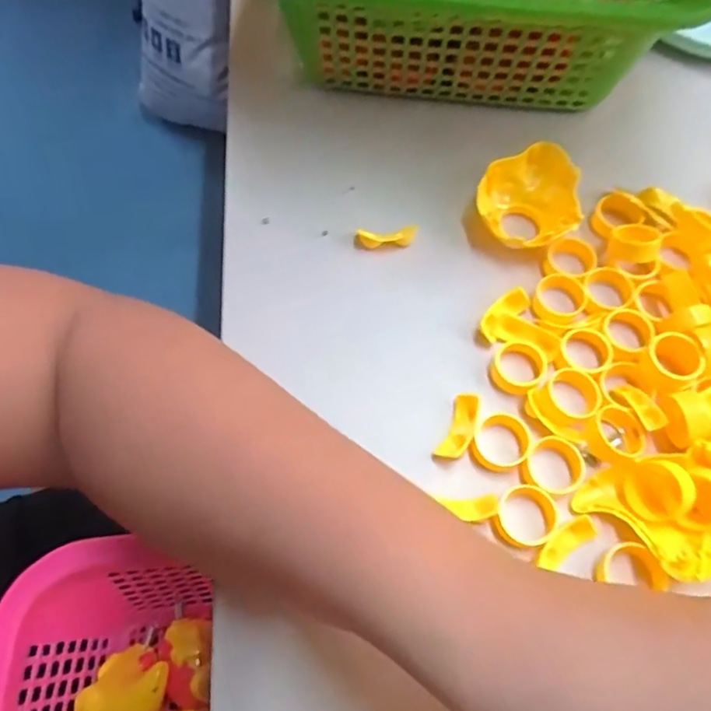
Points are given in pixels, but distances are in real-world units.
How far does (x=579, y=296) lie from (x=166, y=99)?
1.23m

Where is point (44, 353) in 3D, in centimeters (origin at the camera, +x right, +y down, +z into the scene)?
(-12.3, -0.1, 22.5)

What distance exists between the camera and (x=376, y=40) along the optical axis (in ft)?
1.05

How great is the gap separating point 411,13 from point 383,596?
0.28m

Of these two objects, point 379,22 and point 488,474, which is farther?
point 379,22

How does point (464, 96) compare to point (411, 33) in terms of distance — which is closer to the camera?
point (411, 33)

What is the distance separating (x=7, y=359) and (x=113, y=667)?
0.695 feet

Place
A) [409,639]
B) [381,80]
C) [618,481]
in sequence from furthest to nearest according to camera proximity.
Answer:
[381,80] → [618,481] → [409,639]

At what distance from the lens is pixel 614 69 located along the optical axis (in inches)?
13.03

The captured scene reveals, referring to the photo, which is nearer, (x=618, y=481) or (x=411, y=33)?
(x=618, y=481)

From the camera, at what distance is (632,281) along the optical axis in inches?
11.77

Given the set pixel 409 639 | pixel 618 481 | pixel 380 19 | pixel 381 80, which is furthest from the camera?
pixel 381 80

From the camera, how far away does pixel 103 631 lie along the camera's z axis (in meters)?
0.35

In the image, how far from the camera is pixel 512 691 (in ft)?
0.44

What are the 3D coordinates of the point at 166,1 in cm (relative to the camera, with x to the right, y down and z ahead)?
(-35.2, -65.9, 106.2)

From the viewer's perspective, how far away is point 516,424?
264 mm

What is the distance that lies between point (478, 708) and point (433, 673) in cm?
1.2

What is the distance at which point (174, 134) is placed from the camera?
138.3 centimetres

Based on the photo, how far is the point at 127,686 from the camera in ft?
1.04

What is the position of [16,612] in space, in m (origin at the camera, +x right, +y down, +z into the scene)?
(-0.173, 0.131, 0.290)

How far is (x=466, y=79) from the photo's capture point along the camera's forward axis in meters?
0.34

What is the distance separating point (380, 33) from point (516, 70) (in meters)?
0.08
